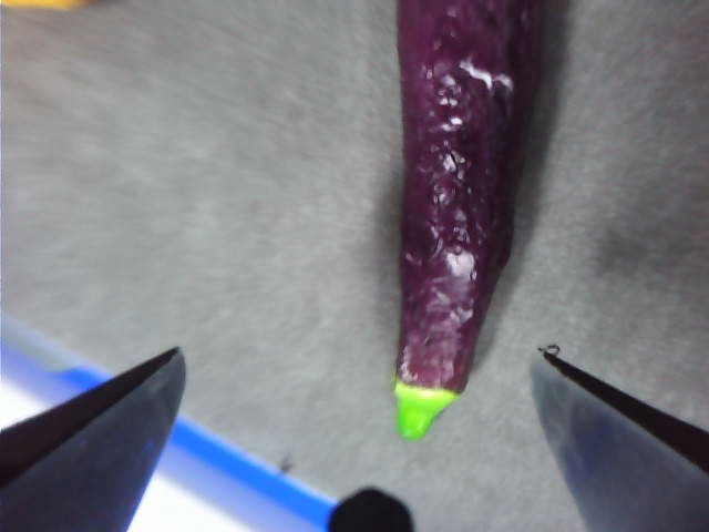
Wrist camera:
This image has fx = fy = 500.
[request] Which direction, up or down in its own view, must the hand go to point right at the eggplant @ (469, 52)? Return JSON.
[reply] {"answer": "up"}
[request] Which direction, left or right, aligns the end effector with the eggplant @ (469, 52)? Return JSON.
[reply] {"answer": "right"}
[request] How far ahead along the tool axis is the eggplant @ (469, 52) from the TCP (millimetres)? Return JSON.
[reply] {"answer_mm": 32}
